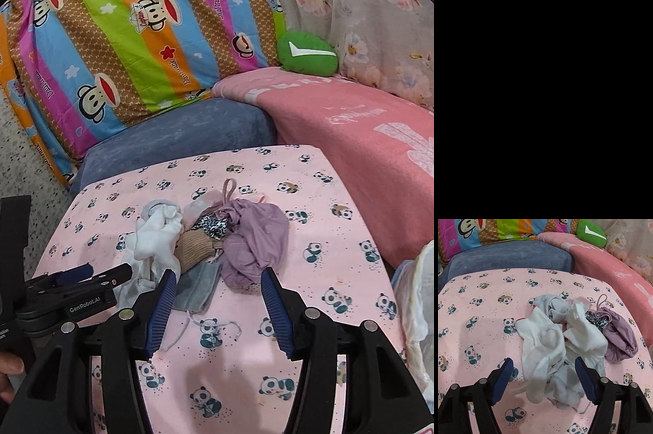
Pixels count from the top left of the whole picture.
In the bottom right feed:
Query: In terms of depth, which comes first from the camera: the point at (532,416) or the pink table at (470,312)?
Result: point at (532,416)
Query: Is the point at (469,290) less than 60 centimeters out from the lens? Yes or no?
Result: Yes.
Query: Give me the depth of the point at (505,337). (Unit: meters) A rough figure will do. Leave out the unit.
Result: 0.18
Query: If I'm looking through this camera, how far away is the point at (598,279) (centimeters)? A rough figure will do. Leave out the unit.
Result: 50
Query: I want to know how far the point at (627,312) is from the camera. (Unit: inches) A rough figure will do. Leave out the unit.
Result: 12
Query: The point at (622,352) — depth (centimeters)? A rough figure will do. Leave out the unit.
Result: 17
